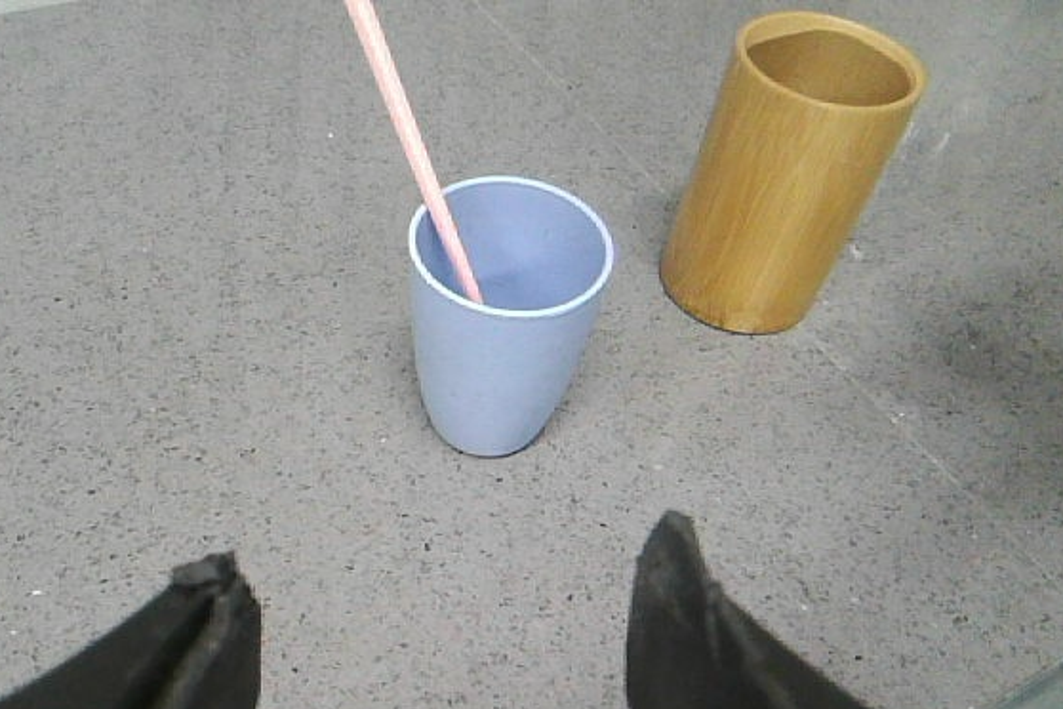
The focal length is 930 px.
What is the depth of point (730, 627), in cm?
9.4
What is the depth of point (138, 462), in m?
0.41
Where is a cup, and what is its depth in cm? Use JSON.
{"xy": [498, 361], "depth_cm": 35.2}
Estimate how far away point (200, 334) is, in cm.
45.7
